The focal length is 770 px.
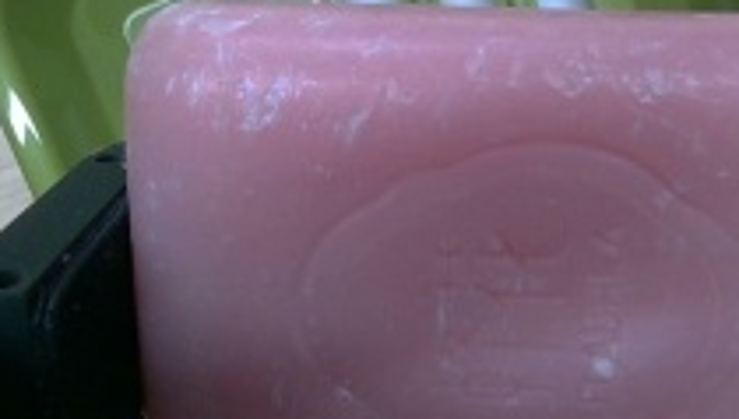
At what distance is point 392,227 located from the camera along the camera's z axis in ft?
0.234

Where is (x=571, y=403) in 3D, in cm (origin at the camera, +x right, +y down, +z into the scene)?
(2.0, 1.9, 7.6)

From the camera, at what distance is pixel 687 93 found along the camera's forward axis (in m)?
0.064

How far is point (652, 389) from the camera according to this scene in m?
0.075

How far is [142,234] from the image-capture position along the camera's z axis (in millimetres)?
77

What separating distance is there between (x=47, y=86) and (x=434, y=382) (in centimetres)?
9.3

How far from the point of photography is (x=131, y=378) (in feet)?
0.281

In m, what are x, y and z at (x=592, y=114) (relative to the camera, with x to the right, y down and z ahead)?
(0.020, -0.008, 0.066)

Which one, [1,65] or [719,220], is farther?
[1,65]

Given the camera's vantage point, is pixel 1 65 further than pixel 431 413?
Yes

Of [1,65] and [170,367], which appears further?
[1,65]

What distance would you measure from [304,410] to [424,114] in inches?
1.29

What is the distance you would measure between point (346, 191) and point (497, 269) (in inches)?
0.63

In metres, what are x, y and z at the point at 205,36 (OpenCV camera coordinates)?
(-0.015, -0.016, 0.070)

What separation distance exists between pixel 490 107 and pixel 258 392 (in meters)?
0.037

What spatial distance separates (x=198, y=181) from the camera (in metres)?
0.072

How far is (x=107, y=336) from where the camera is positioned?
8.0 cm

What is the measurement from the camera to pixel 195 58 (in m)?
0.069

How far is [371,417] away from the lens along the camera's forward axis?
0.078 meters
